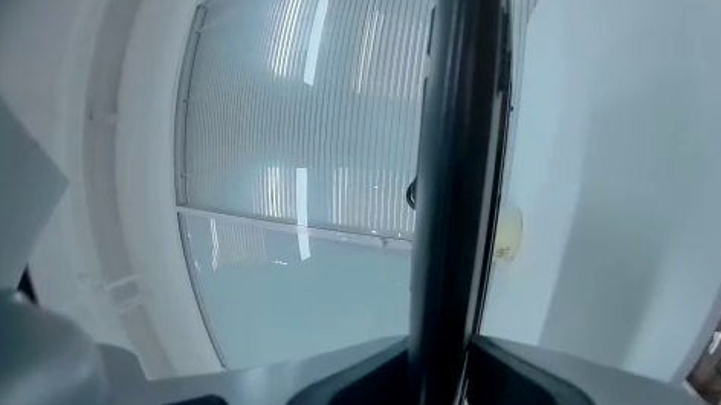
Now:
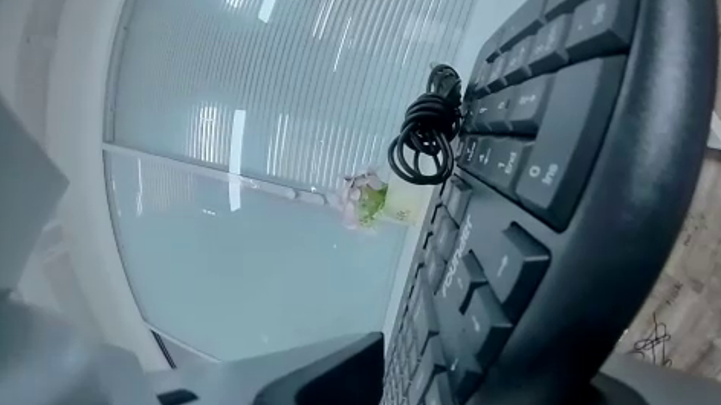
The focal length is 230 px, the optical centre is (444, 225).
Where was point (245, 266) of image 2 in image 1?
[315, 314]
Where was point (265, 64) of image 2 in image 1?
[316, 122]
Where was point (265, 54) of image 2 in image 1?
[314, 112]
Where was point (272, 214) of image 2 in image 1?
[341, 262]
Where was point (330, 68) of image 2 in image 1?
[381, 117]
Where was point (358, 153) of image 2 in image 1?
hidden
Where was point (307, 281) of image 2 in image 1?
[379, 323]
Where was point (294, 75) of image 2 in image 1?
[347, 129]
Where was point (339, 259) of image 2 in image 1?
hidden
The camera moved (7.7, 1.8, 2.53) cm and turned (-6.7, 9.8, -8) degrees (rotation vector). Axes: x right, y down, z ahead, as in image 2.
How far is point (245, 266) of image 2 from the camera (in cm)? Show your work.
In image 1: (315, 314)
Lens distortion: too large to triangulate
Depth by eye: about 69.1 cm
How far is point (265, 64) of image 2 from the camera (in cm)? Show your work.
In image 1: (316, 122)
Lens distortion: too large to triangulate
Depth by eye: about 47.8 cm
